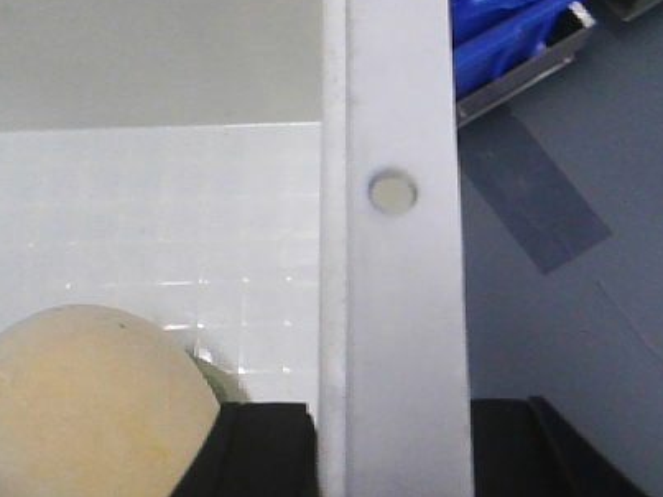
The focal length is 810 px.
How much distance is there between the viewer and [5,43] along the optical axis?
11.54 inches

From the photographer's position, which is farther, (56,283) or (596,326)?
(596,326)

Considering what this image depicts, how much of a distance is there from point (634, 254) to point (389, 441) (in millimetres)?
1209

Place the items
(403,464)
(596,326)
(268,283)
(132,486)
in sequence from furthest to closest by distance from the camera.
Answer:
1. (596,326)
2. (268,283)
3. (132,486)
4. (403,464)

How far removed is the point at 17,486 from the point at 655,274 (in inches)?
43.77

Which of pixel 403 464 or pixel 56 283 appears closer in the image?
pixel 403 464

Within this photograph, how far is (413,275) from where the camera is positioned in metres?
0.09

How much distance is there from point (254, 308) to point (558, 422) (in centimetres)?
23.5

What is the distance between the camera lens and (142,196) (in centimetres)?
34.1

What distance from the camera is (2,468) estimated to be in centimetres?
25.0

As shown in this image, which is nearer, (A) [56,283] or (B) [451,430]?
(B) [451,430]

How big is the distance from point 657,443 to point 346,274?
3.740 ft

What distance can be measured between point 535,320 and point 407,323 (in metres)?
1.15

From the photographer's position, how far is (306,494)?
9.2 centimetres

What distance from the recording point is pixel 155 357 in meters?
0.27

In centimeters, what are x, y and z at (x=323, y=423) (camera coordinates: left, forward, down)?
(0.1, 9.1, 1.9)

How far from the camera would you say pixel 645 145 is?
1255 millimetres

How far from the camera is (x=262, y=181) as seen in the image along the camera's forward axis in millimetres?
339

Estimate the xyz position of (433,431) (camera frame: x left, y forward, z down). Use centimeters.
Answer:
(-1.1, 8.9, 2.0)

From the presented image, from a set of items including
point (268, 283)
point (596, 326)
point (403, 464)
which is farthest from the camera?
point (596, 326)

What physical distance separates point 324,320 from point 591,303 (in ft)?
3.83

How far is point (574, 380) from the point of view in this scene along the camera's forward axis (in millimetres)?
1160

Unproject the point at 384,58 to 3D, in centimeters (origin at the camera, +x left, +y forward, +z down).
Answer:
(-0.7, 10.3, -2.4)
